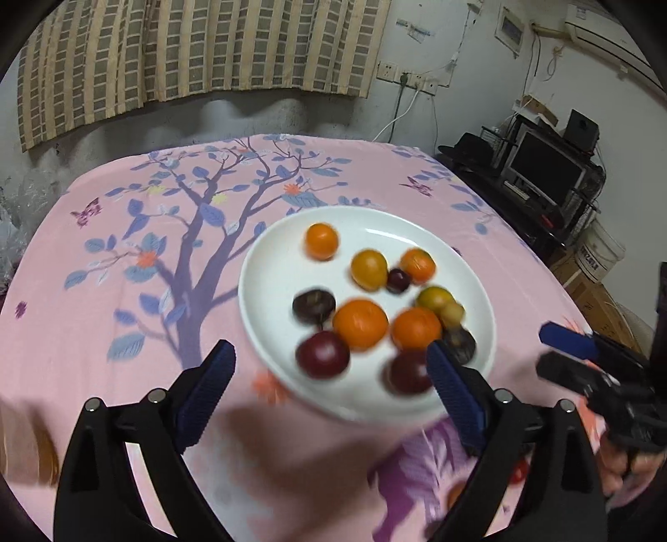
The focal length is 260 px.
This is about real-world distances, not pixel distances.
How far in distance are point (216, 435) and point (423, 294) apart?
216 mm

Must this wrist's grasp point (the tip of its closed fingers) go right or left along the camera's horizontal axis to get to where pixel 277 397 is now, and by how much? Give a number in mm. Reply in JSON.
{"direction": "left", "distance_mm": 40}

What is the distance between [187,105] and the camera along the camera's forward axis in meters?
0.659

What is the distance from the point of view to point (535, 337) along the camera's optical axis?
0.252m

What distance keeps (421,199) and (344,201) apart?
6.18 inches

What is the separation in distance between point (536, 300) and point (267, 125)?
3.258 ft

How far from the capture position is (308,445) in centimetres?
15.5

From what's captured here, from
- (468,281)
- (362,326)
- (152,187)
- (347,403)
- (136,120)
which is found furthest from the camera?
(136,120)

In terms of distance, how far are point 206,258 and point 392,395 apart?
227mm

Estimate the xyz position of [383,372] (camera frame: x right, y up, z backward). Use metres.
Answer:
(0.045, -0.082, -0.201)

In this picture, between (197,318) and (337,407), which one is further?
(197,318)

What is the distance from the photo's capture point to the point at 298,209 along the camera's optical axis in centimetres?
34.2

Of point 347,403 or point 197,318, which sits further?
point 197,318

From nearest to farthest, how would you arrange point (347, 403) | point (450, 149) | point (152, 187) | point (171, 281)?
point (347, 403), point (171, 281), point (152, 187), point (450, 149)

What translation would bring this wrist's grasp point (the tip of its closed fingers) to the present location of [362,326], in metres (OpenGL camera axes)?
(0.024, -0.004, -0.059)

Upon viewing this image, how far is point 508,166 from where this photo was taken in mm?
1149

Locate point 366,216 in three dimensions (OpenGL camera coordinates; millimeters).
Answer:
(46, 74, -318)

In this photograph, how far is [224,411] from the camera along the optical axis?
0.159 metres

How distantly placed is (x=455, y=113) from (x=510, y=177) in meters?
0.517

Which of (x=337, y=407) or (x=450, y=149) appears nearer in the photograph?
(x=337, y=407)

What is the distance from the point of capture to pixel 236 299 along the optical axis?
0.756 ft

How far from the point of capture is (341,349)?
0.173 m

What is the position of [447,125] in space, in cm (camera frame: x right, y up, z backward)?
(61.0, 77.8, -107.3)

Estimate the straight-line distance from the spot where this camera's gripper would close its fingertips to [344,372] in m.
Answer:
0.062

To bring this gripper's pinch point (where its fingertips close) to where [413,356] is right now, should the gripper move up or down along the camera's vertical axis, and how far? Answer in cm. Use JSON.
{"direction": "down", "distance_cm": 2.5}

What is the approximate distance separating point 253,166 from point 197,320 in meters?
0.304

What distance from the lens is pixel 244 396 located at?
0.560 ft
